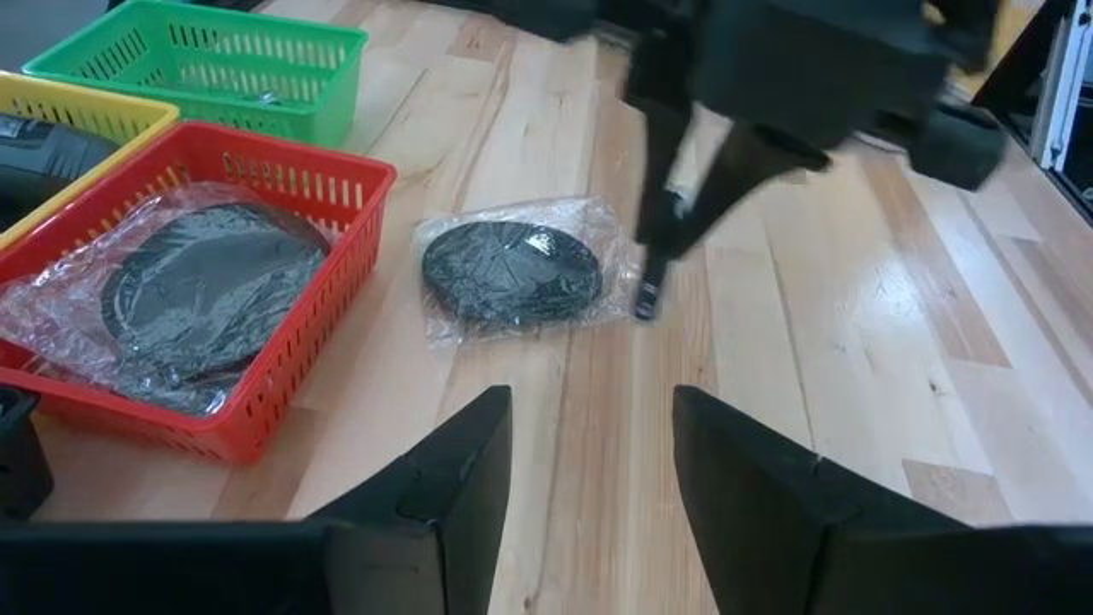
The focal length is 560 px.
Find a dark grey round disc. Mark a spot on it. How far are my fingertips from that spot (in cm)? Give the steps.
Where the fingertips would meet: at (601, 409), depth ≈ 11.0 cm
Dark grey round disc: at (509, 272), depth ≈ 29.9 cm
Ahead = object depth − fingertip depth = 29.9 − 11.0 = 18.9 cm
Right of the fingertips ≈ -3.2 cm
Down from the fingertips ≈ -4.1 cm
Total distance = √(ahead² + right² + down²) = √(18.9² + (-3.2)² + (-4.1)²) = 19.6 cm
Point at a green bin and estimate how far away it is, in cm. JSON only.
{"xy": [257, 74], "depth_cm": 38.4}
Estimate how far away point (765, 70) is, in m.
0.139
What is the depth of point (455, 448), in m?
0.076
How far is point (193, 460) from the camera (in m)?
0.217
